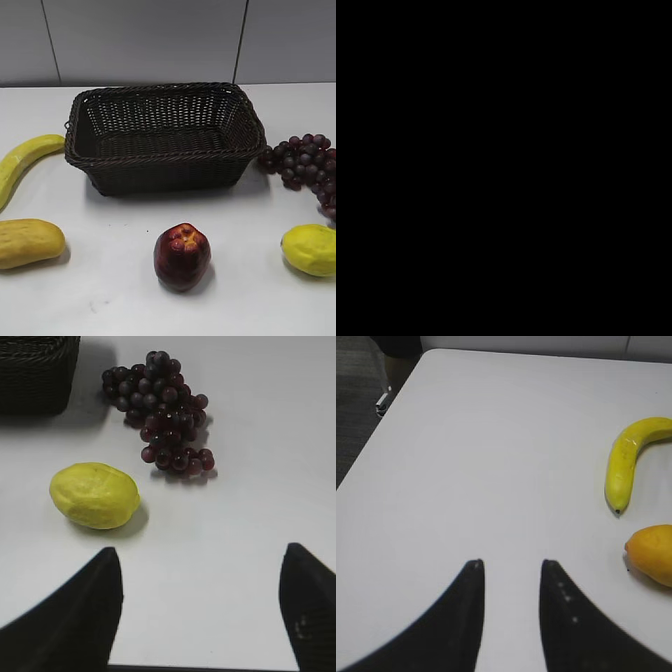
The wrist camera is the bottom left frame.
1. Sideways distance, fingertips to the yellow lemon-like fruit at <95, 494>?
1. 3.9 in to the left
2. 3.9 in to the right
1
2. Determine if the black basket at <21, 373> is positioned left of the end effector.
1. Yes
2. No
1
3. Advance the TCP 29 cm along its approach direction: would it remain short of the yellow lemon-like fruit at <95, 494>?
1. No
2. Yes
1
